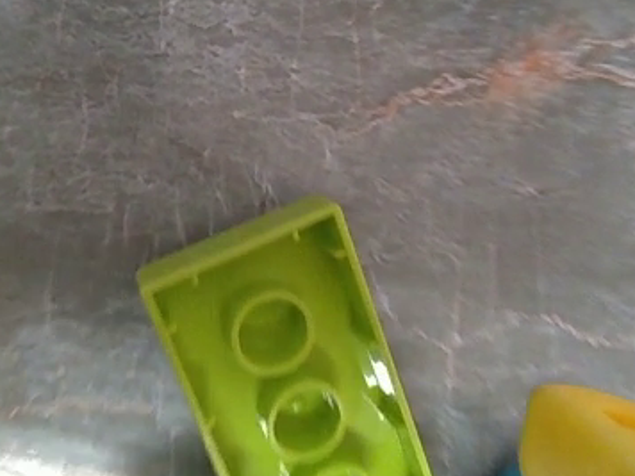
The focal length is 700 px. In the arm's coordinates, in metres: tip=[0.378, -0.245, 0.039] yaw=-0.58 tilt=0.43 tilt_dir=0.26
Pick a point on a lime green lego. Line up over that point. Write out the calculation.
Lime green lego: pixel (264, 318)
Going straight down, the gripper lands at: (226, 369)
Error right in the image ≈ 0.007 m
Error up in the image ≈ 0.008 m
Image right, in the arm's axes = (cos(yaw), sin(yaw)) = (cos(-0.58), sin(-0.58)) = (0.836, -0.548)
Image up, in the arm's axes = (-sin(yaw), cos(yaw)) = (0.548, 0.836)
Move = error right · image right + error up · image up = 0.007 · (0.836, -0.548) + 0.008 · (0.548, 0.836) = (0.010, 0.003) m
Target = tip + move = (0.378, -0.245) + (0.010, 0.003) = (0.388, -0.242) m
Distance to move = √(0.010² + 0.003²) = 0.010 m
Lined up to begin with (within 0.02 m)? 0.010 < 0.02, so yes
